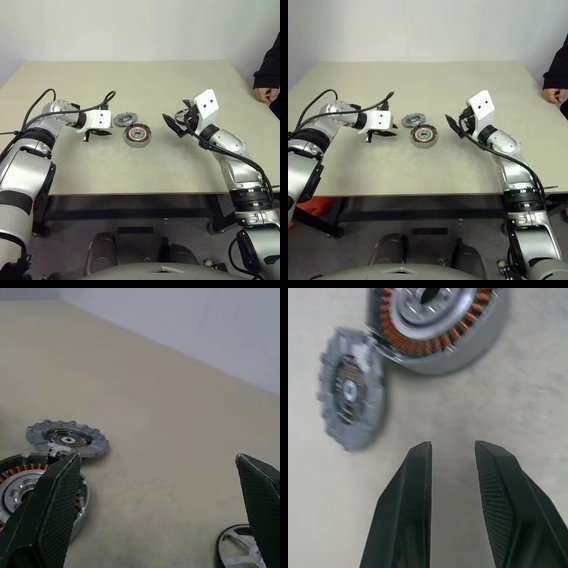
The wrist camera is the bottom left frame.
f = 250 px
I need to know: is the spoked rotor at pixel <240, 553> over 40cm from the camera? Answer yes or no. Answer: no
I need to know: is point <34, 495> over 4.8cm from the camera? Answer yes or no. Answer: yes
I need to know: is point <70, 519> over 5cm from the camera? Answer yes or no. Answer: yes
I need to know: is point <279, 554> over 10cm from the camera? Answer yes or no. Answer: no
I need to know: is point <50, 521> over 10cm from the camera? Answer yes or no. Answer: no
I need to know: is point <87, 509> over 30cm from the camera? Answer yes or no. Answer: no
